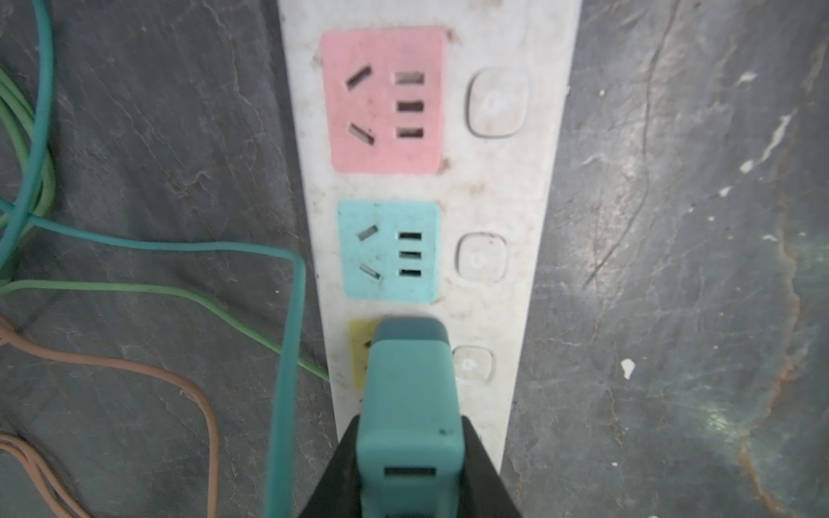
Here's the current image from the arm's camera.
- If the arm is centered on the power strip and needs to be centered on the yellow socket at (358, 355), does it move left or right in the camera view?
- Left
- Which way should I push the empty blue socket at (388, 251) to get it closer to the power strip: right or left, from the camera's view?
- Right
- If you crop this photo from the bottom edge upward, is the yellow socket at (358, 355) the last of the two to be cut away, compared with the power strip?
- No
- Suppose the image is mirrored top-to-bottom; is the empty blue socket at (388, 251) then positioned higher in it than the teal plug?
- No
